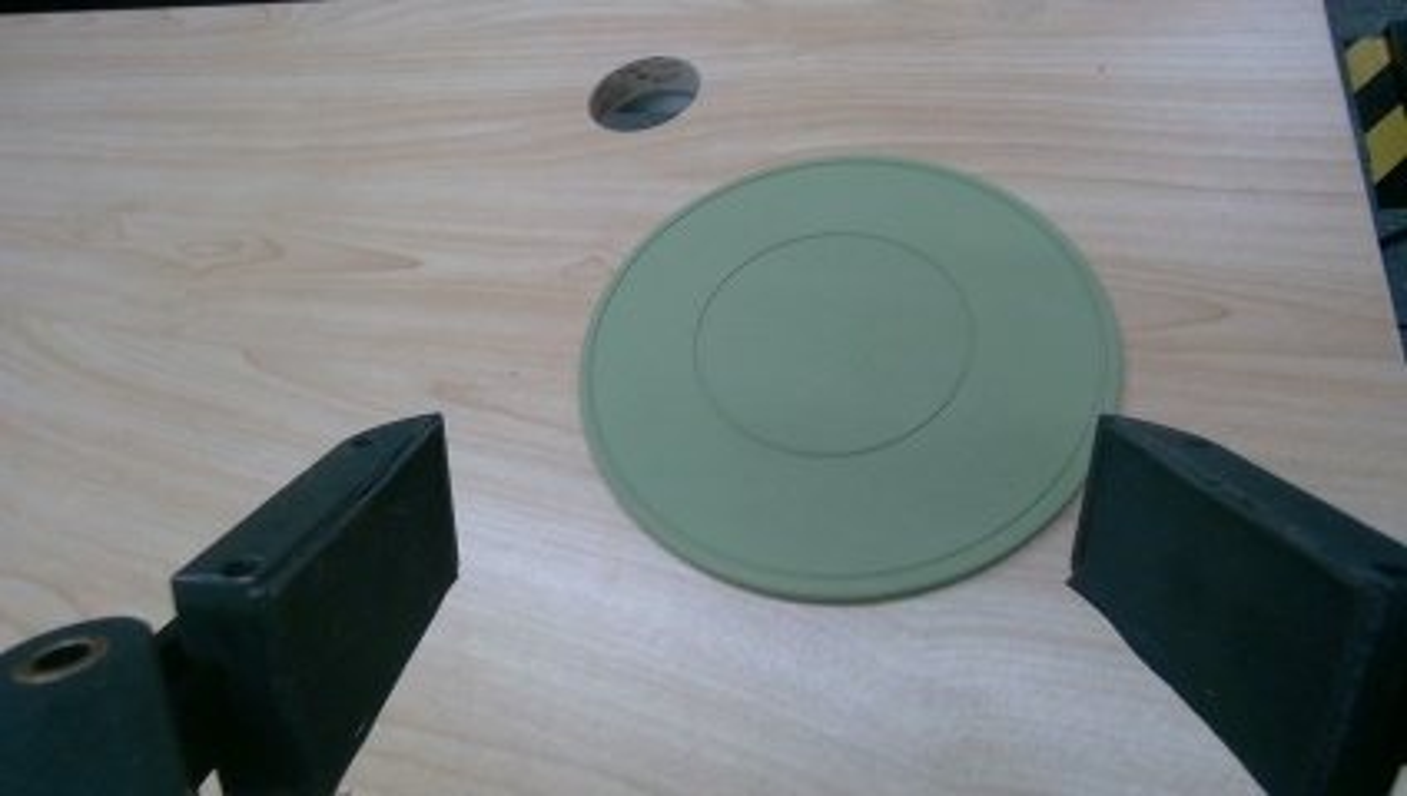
1. 0.38 meters of clearance, enough for the green plate?
yes
